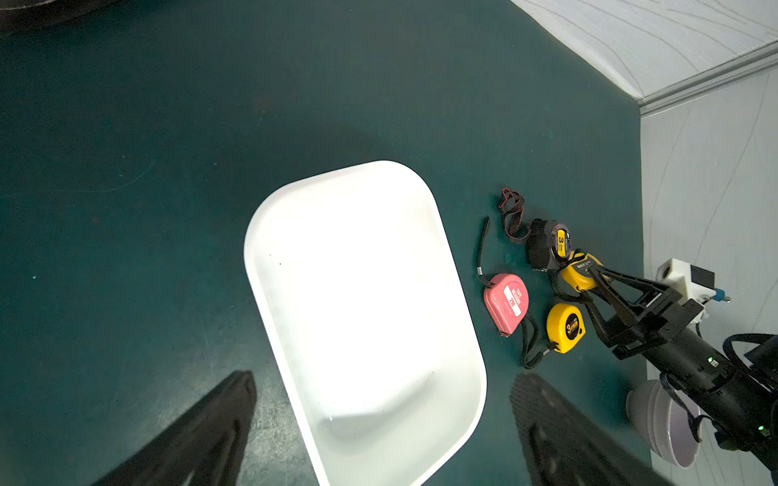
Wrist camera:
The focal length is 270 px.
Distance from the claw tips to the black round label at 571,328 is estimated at 15.3 inches.
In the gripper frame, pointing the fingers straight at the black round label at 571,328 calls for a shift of 10.2 inches right and 7.5 inches down.
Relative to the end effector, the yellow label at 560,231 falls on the right.
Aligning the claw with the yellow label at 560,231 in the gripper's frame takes 9.3 inches right and 2.9 inches down.
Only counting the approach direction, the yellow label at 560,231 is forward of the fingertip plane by 10.5 inches.
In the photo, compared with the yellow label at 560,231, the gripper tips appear lower.
